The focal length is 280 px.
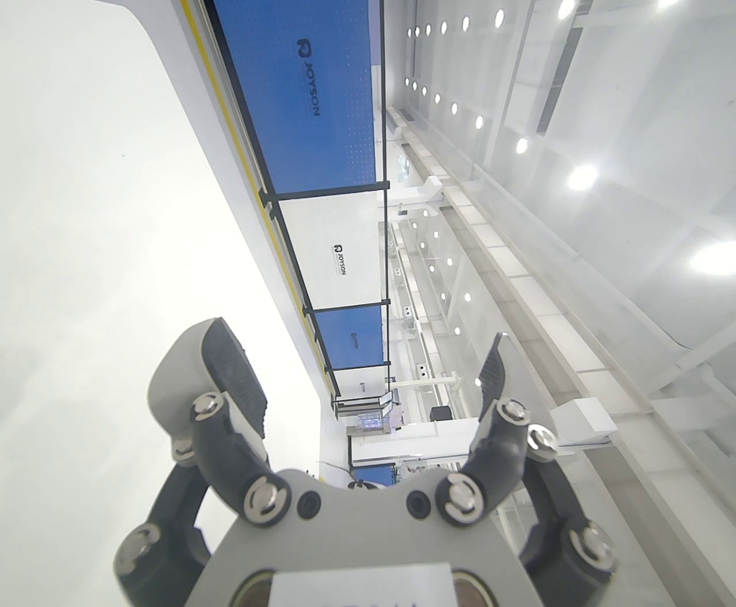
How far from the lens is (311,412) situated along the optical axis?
867 millimetres

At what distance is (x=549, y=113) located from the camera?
11.693 feet

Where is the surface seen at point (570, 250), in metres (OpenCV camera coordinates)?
(3.008, -0.996, 3.731)

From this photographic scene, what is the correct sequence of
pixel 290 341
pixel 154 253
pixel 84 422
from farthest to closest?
pixel 290 341 > pixel 154 253 > pixel 84 422

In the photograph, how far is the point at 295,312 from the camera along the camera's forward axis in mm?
2680

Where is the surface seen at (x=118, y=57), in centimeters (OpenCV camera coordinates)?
(-24.0, -25.7, 23.9)

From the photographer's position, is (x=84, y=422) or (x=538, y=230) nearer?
(x=84, y=422)

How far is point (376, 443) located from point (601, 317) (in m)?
3.796

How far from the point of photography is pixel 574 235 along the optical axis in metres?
3.613

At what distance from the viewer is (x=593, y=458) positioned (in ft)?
11.708

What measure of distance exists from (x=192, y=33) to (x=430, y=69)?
280.46 inches

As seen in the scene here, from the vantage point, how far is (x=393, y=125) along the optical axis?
6777 millimetres

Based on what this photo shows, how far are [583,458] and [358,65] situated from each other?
5.178 m

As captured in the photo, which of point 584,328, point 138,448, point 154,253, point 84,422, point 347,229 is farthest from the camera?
point 584,328

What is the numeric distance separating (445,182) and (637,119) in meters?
3.713

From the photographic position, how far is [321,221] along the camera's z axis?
7.297 feet

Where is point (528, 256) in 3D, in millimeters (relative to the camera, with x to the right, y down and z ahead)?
(2888, -1095, 4510)

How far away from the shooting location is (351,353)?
10.845ft

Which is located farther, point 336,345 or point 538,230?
point 538,230

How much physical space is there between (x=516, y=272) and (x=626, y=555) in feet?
13.229

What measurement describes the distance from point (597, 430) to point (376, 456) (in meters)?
2.956

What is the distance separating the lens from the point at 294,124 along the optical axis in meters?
1.865
